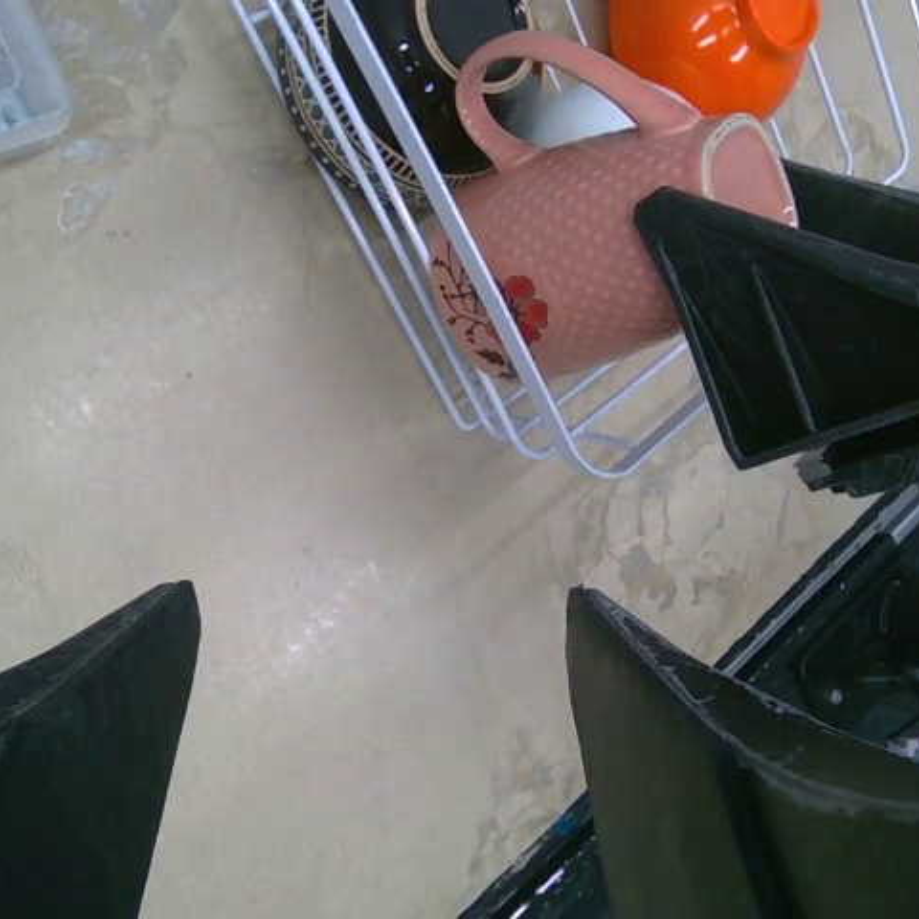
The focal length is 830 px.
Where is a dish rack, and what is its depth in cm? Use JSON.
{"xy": [598, 420], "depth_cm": 44.4}
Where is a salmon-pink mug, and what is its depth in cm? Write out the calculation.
Location: (548, 211)
Edge pixels: (476, 239), (735, 115)
Span in pixels = √((735 − 476)² + (239 − 115)²) = 287 px
Actual span ≈ 8.7 cm
Distance = focal length × actual span ÷ span in pixels = 830 × 8.7 ÷ 287 = 25.2 cm
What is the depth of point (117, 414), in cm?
32.9
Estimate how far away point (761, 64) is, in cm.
39.2
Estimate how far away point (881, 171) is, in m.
0.55
